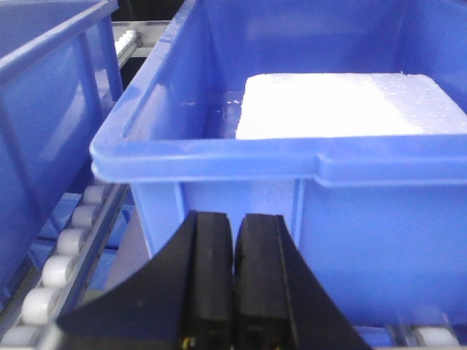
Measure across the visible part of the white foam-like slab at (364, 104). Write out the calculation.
Actual span: about 24.4 cm
Edge pixels: (242, 106), (455, 103)
Apparent span = sqrt((455 - 242)^2 + (106 - 103)^2) = 213 px
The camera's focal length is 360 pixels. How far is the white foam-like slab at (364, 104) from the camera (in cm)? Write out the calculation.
Distance from the camera = focal length * actual span / apparent span = 360 * 24.4 / 213 = 41.2 cm
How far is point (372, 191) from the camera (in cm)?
19.2
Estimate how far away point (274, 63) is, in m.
0.604
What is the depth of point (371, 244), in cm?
22.2
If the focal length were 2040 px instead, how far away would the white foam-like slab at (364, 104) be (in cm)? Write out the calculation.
Distance from the camera = focal length * actual span / apparent span = 2040 * 24.4 / 213 = 233.7 cm
